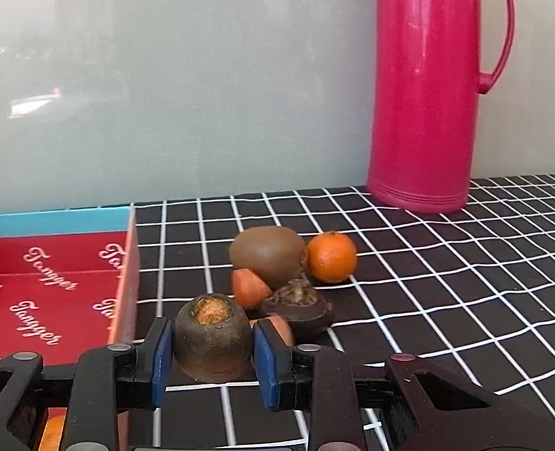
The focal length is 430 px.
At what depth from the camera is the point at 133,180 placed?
519 mm

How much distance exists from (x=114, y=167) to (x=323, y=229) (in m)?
0.271

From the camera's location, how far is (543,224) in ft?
1.509

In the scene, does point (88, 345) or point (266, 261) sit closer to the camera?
point (88, 345)

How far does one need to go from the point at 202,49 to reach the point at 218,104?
7.2cm

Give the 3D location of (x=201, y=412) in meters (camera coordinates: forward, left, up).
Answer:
(0.219, 0.040, -0.104)

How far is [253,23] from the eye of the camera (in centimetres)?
47.6

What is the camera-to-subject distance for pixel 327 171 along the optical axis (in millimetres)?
571

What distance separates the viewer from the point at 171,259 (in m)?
0.371

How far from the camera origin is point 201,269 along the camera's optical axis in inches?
14.14

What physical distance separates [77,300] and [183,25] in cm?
33.7

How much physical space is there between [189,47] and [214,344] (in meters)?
0.430

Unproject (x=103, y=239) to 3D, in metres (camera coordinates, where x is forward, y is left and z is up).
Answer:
(0.332, 0.142, -0.012)

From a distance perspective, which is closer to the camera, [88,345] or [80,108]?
[88,345]

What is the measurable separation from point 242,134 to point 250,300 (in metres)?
0.288

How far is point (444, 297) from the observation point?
1.079 feet

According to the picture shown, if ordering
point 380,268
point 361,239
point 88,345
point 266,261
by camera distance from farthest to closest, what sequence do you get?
1. point 361,239
2. point 380,268
3. point 266,261
4. point 88,345

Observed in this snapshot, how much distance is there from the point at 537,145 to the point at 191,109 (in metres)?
0.576

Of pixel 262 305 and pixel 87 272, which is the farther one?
pixel 87 272

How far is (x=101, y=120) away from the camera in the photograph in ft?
1.574

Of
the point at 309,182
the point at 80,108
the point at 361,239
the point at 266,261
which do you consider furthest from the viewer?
the point at 309,182

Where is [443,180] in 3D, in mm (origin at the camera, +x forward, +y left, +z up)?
(472, -195, 51)

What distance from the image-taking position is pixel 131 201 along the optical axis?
0.528 meters
